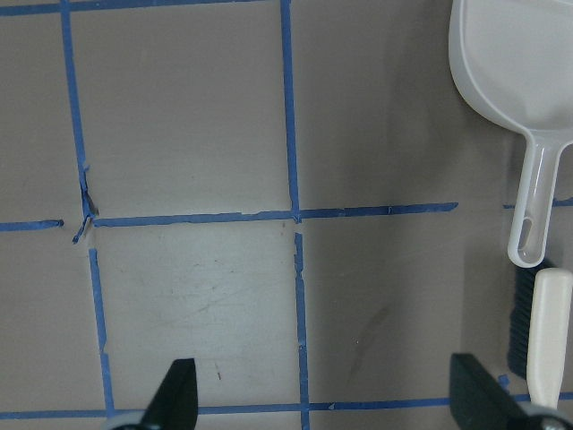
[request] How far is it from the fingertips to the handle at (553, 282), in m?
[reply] 0.375 metres
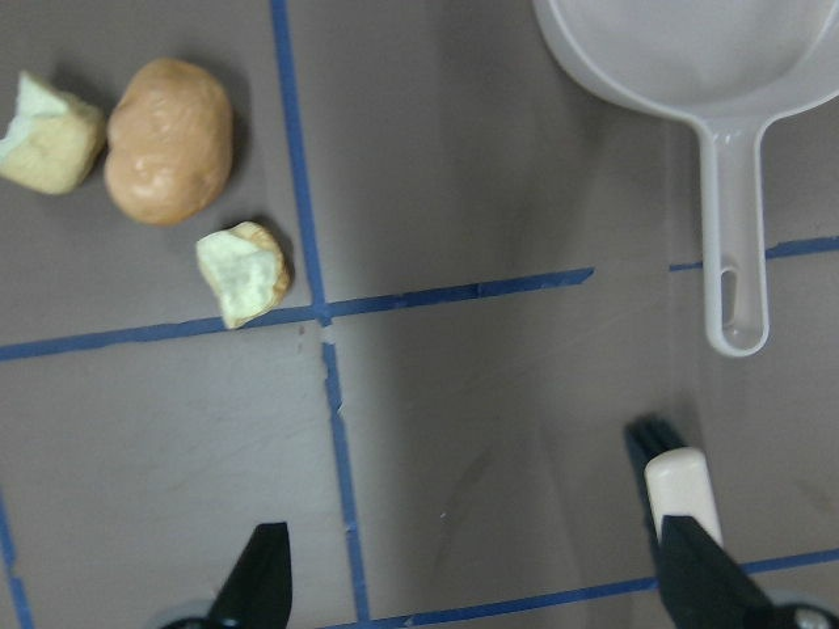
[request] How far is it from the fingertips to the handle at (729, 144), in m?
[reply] 0.289 metres
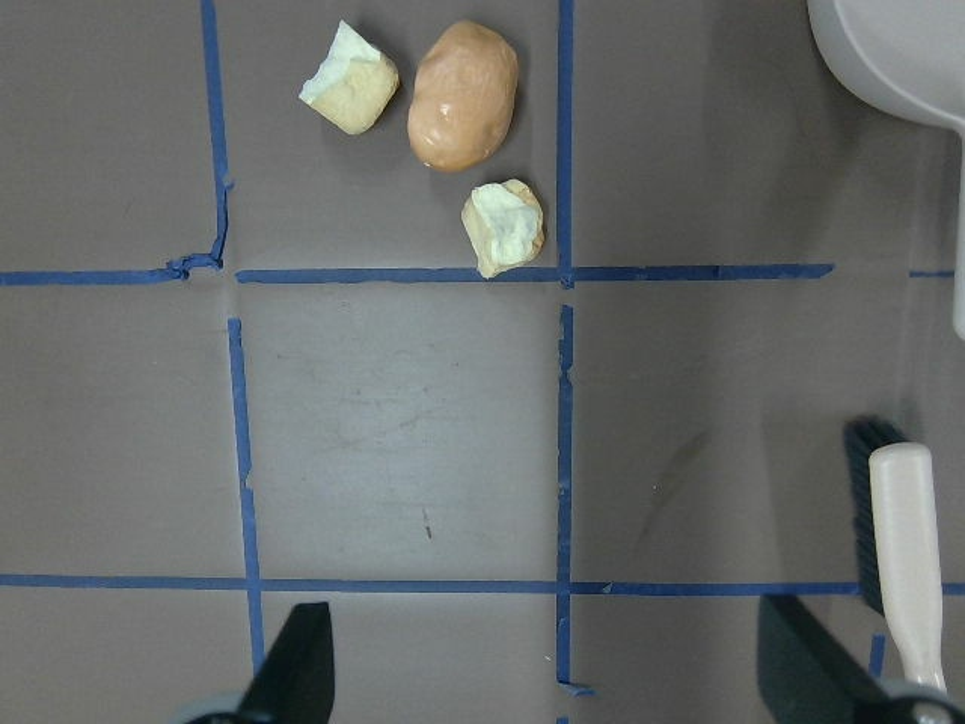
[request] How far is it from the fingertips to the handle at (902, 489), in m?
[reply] 0.393 metres
